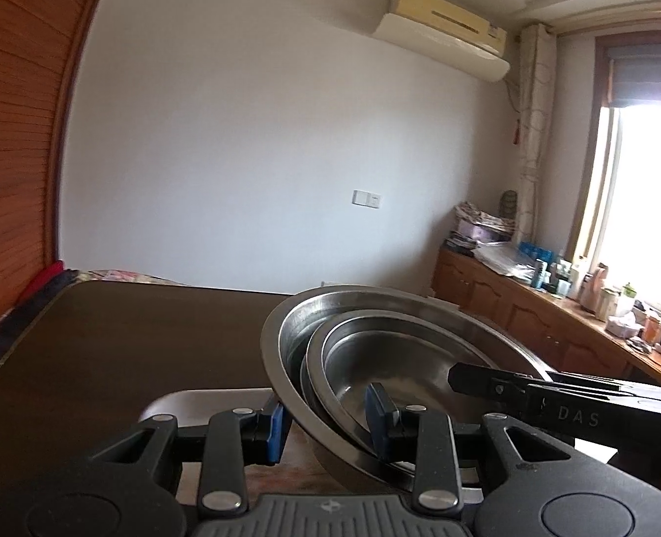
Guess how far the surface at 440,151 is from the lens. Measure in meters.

2.141

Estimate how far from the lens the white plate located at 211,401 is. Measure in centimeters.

23.9

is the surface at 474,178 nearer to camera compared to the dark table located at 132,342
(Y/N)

N

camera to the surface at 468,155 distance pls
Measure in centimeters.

218.3

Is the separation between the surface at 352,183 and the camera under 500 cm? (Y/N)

Y

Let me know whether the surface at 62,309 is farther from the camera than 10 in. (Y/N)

Y

